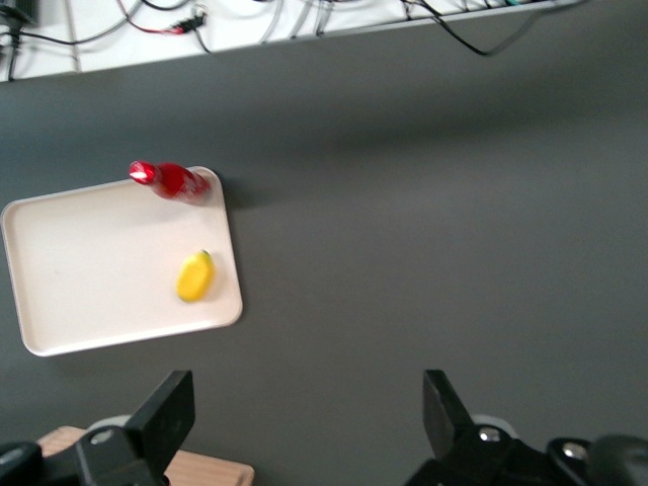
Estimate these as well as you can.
Q: What depth would a depth sensor at the camera report for the surface at x=400, y=175? (Unit: cm)
A: 65.6
Q: What depth would a depth sensor at the camera report for the surface at x=126, y=424? (Unit: cm)
A: 10.8
Q: What depth would a depth sensor at the camera report for the surface at x=132, y=394? (Unit: cm)
A: 66.0
Q: What depth would a depth sensor at the camera report for the surface at x=346, y=114? (Unit: cm)
A: 65.7
Q: What depth would a depth sensor at the camera report for the surface at x=115, y=410? (Unit: cm)
A: 66.0
Q: What depth would a depth sensor at the camera report for the surface at x=545, y=28? (Unit: cm)
A: 65.4
Q: Compute the depth of the surface at x=18, y=34 in camera coordinates. (Unit: cm)
A: 66.1
Q: Distance from the surface at x=115, y=410 to the surface at x=346, y=114? (Unit: cm)
A: 63.9
